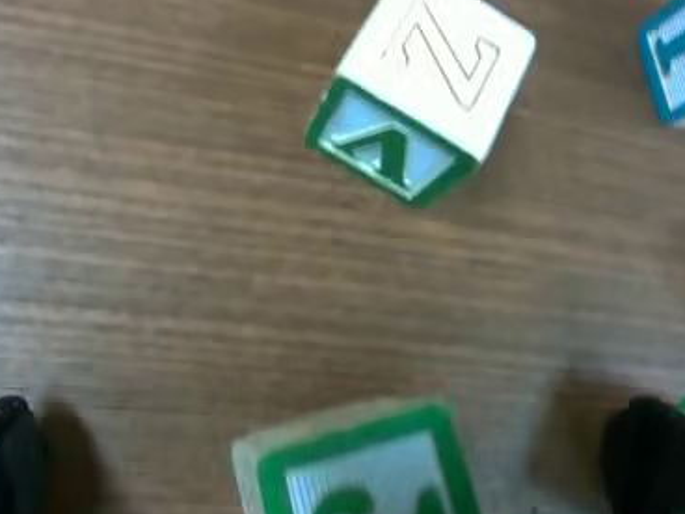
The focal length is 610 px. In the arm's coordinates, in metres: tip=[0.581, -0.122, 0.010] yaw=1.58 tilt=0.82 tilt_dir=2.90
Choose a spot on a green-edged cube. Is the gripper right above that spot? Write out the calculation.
Green-edged cube: at (360, 486)
Spot straight below the gripper: (326, 431)
Gap right in the image ~ 0.003 m
Gap up in the image ~ -0.008 m
Image right, in the arm's axes = (cos(yaw), sin(yaw)) = (cos(1.58), sin(1.58)) = (-0.009, 1.000)
Image up, in the arm's axes = (-sin(yaw), cos(yaw)) = (-1.000, -0.009)
Move = gap right * image right + gap up * image up = 0.003 * (-0.009, 1.000) + (-0.008) * (-1.000, -0.009) = (0.008, 0.003) m
New position = tip + move = (0.581, -0.122) + (0.008, 0.003) = (0.589, -0.119) m
Distance to move = sqrt(0.008**2 + 0.003**2) = 0.009 m
Lined up (within 0.02 m)? 0.009 < 0.02, so yes
